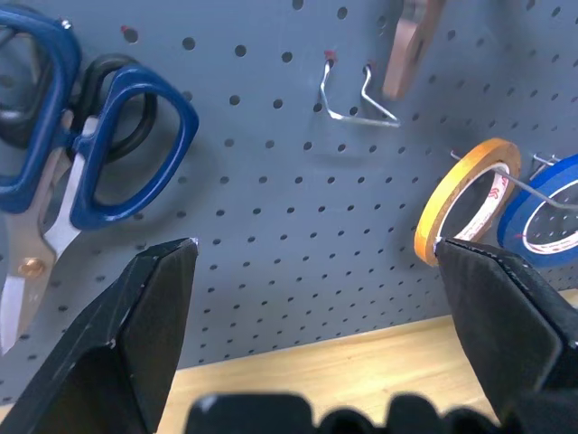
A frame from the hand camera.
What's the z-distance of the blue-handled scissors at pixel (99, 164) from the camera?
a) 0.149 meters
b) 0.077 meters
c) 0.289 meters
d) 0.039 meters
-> a) 0.149 meters
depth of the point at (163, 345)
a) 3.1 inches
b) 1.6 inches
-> a) 3.1 inches
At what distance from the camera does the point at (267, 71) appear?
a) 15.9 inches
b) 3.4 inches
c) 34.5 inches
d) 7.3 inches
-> d) 7.3 inches
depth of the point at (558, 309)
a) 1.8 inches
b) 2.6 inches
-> b) 2.6 inches
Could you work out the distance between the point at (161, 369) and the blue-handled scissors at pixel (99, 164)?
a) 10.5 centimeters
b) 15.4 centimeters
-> a) 10.5 centimeters
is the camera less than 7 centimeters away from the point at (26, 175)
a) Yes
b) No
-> b) No
